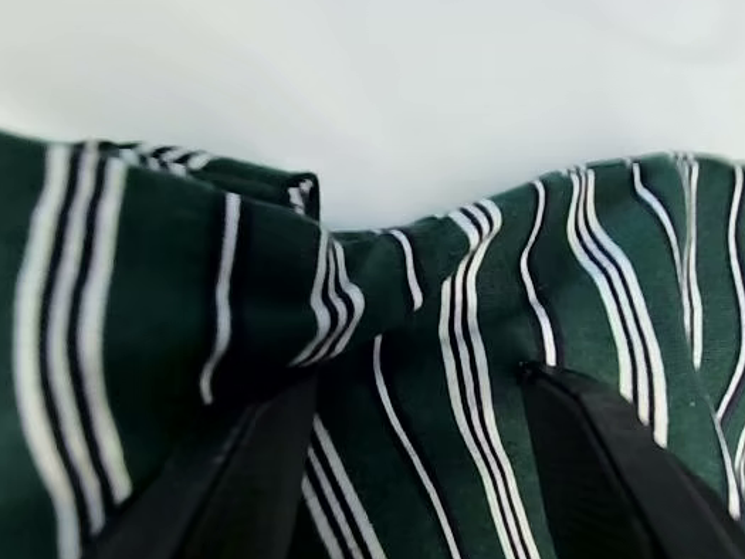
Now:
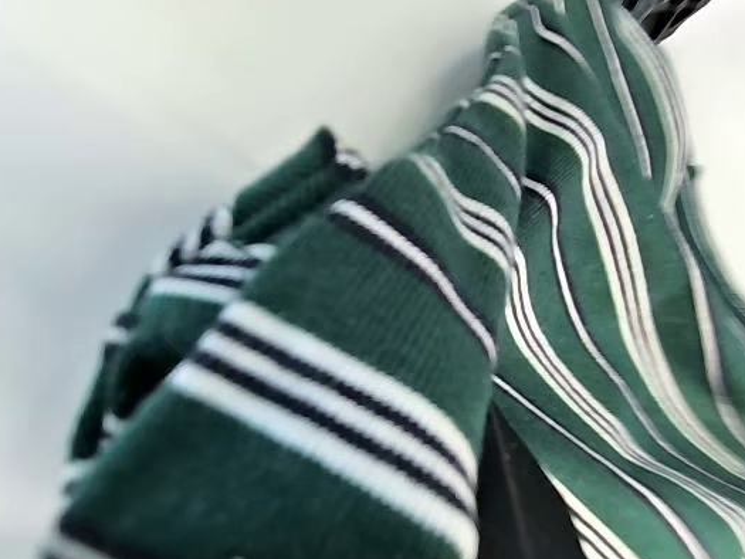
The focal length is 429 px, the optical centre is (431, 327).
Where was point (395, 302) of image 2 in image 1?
moved
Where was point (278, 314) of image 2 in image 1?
moved
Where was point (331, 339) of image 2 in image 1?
moved
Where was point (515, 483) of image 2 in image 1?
on the gripper
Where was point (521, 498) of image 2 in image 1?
on the gripper
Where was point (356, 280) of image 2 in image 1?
moved
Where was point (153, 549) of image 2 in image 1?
on the gripper
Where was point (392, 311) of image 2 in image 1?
moved
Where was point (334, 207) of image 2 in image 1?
moved
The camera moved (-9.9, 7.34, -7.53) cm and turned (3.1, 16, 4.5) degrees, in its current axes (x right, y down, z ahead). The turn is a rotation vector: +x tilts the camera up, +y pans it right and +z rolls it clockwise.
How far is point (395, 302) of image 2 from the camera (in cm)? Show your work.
In image 1: it moved, so can't triangulate
Depth ≈ 6.2 cm
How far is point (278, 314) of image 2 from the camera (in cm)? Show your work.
In image 1: it moved, so can't triangulate
Depth ≈ 6.0 cm
